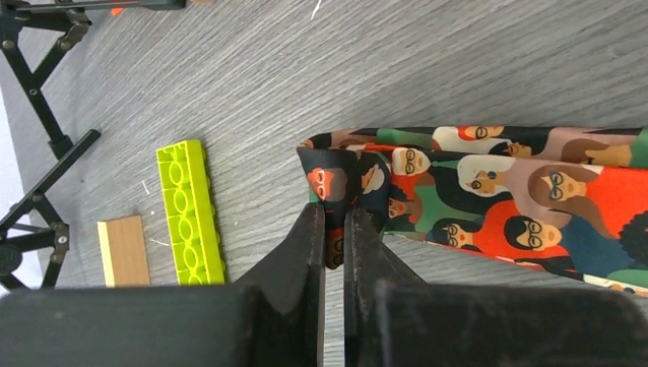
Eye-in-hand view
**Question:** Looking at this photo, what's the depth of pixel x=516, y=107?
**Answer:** 140 millimetres from the camera.

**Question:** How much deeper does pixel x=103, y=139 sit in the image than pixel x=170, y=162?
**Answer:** About 73 millimetres.

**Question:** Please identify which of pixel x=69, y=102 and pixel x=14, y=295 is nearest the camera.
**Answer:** Going with pixel x=14, y=295.

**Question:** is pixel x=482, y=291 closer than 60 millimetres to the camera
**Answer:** yes

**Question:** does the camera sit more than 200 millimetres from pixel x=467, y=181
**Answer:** no

